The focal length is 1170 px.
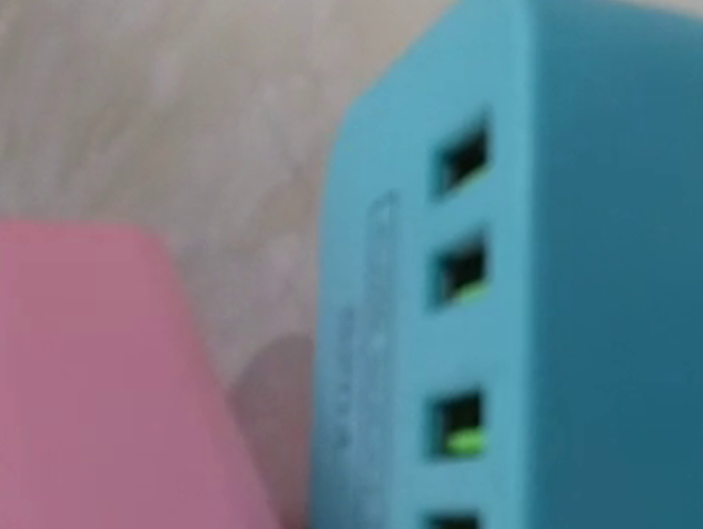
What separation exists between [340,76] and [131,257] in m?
0.070

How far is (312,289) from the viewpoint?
0.202 m

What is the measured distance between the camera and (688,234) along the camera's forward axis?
0.084m

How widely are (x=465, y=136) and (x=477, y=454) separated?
0.025 m

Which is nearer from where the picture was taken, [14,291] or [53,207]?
[14,291]

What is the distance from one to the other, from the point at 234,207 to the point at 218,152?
17 mm

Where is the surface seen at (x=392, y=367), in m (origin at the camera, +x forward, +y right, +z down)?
(0.102, 0.004, 0.009)

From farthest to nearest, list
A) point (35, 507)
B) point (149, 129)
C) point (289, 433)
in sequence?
1. point (149, 129)
2. point (289, 433)
3. point (35, 507)

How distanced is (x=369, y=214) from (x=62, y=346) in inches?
1.83

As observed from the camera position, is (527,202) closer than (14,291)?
Yes

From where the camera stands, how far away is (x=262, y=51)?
23.9 cm

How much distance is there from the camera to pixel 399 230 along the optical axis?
0.341 ft

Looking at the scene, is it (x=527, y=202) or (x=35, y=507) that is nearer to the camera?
(x=527, y=202)

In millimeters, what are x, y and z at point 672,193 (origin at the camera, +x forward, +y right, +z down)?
(84, 23, -5)

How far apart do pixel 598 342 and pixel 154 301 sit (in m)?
0.084

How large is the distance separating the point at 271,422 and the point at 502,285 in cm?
12.0

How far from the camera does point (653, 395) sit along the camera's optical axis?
0.081 meters

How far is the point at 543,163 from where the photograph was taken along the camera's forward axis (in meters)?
0.082

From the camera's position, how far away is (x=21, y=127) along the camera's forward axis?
322mm

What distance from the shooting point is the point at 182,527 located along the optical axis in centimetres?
11.2

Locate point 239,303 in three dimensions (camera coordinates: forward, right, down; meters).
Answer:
(0.216, -0.021, 0.007)

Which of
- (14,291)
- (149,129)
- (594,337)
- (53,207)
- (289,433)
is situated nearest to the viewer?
(594,337)

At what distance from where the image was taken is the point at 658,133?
3.33 inches
